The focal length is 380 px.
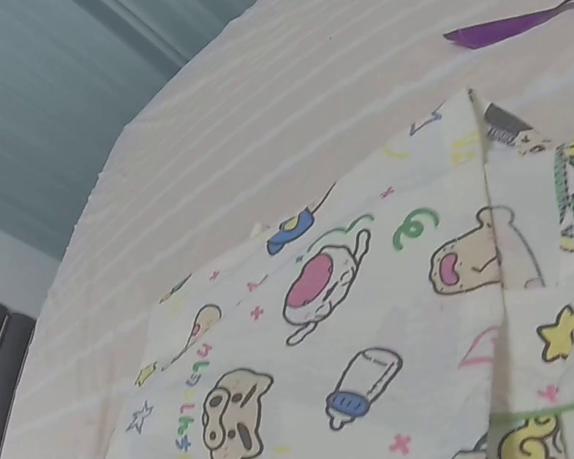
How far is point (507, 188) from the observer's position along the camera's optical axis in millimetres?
139

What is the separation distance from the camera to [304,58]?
1.634 feet

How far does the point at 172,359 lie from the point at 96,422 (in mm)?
199

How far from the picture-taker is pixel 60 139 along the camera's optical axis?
5.929 feet

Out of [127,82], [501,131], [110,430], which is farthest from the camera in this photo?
[127,82]

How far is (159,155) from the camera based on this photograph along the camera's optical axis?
2.446 ft

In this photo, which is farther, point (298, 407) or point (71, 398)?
point (71, 398)

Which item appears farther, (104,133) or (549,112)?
(104,133)

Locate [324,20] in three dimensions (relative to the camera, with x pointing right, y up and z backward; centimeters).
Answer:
(4.7, 31.1, -55.2)

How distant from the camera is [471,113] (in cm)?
17.5

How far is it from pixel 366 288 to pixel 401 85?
0.672 feet

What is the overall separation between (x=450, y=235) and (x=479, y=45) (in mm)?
199

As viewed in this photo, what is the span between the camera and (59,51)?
1.50 meters

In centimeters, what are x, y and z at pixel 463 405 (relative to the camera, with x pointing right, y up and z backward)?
(5.9, -5.7, -10.8)

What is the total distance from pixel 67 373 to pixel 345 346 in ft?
1.66

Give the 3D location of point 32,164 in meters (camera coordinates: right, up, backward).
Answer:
(-1.336, 0.406, -1.886)

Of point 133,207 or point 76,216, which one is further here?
point 76,216

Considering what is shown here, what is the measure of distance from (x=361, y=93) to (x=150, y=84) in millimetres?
1560

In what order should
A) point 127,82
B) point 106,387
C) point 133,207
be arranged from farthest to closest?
point 127,82 → point 133,207 → point 106,387

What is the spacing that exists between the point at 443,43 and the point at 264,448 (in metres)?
0.33

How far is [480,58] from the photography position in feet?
0.84

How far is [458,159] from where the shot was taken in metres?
0.17

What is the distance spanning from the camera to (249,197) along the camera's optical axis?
36.0 cm
